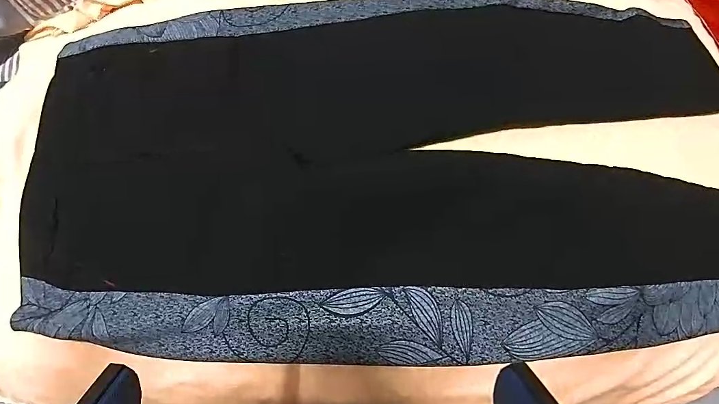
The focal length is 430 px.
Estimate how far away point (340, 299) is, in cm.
28.5
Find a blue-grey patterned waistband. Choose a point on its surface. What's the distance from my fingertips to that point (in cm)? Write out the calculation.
Where the fingertips would meet: at (326, 364), depth ≈ 12.9 cm
Blue-grey patterned waistband: at (354, 325), depth ≈ 27.9 cm
Ahead = object depth - fingertip depth = 27.9 - 12.9 = 15.0 cm
Right of the fingertips ≈ 1.9 cm
Down from the fingertips ≈ 1.6 cm
Total distance = √(ahead² + right² + down²) = √(15.0² + 1.9² + 1.6²) = 15.2 cm
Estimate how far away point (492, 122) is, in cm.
29.0
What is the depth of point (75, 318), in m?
0.324
